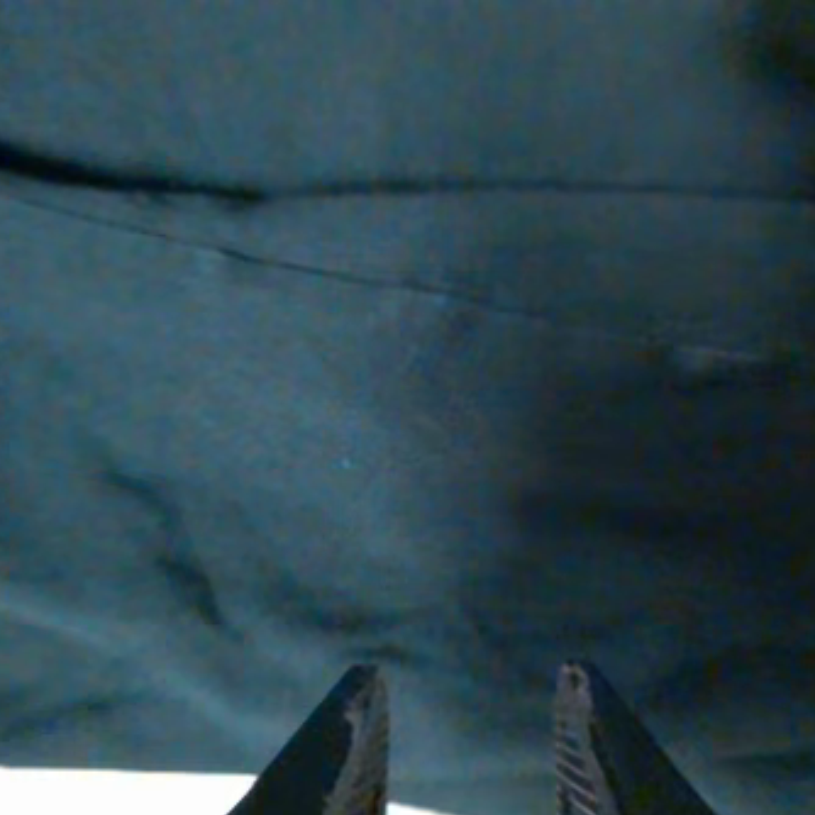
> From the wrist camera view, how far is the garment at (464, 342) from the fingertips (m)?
0.074 m.
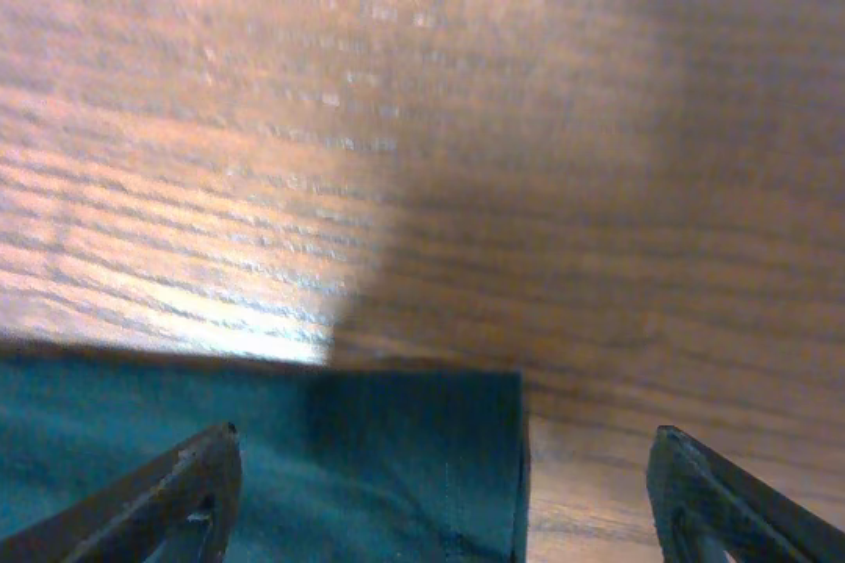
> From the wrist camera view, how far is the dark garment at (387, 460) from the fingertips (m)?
0.033 m.
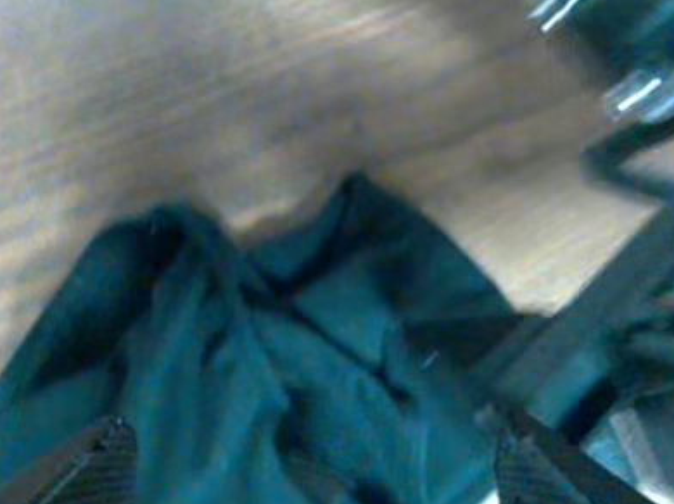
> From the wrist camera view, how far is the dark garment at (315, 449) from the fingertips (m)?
0.133 m.
